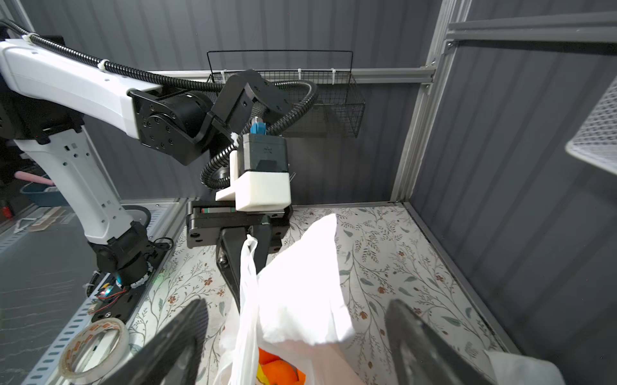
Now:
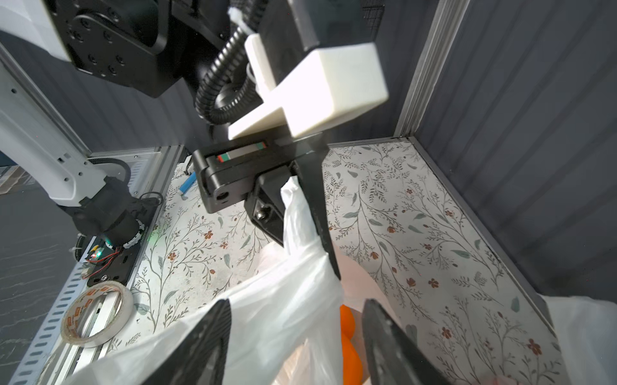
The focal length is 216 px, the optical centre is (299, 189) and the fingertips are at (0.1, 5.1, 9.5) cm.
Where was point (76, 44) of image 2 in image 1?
[145, 129]
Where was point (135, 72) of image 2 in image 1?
[178, 149]
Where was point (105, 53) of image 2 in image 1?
[162, 136]
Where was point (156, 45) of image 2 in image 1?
[196, 137]
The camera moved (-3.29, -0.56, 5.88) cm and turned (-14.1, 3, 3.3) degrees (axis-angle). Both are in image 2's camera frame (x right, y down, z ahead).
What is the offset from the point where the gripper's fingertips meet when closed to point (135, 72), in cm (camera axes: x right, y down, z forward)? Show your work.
Same point in image 1: (178, 149)
Lens distortion: small, but non-square pixels can throw off triangulation
Depth ~ 15.9 cm
Right of the camera ~ -12.0 cm
Down from the camera ~ -8.1 cm
From the fingertips = (right, down, depth) - fingertips = (-12.0, -8.1, 15.9) - (0.1, 5.1, 9.5) = (-12.1, -13.2, 6.4) cm
Would the fingertips close on that exact spot? no
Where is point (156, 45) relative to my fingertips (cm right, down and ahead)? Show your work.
Same point in image 1: (196, 137)
Lens distortion: small
With the camera's turn undone = (196, 137) rotated by (14.1, -3, -3.3) degrees = (166, 81)
Shift in y = 81 - 45 = 36 px
Pixels from centre = 81 - 189 = -108 px
Depth = (focal length * move down - pixels from centre * move ahead) / shift = (216 * (-0.56) - (-108) * 5.88) / 36 = (-120.96 - (-635.04)) / 36 = 514.08 / 36 = 14.3 cm
Right of the camera ~ -9.5 cm
Down from the camera ~ -8.9 cm
From the fingertips = (right, down, depth) - fingertips = (-9.5, -8.9, 14.3) - (0.1, 5.1, 9.5) = (-9.6, -14.0, 4.8) cm
Would the fingertips close on that exact spot? no
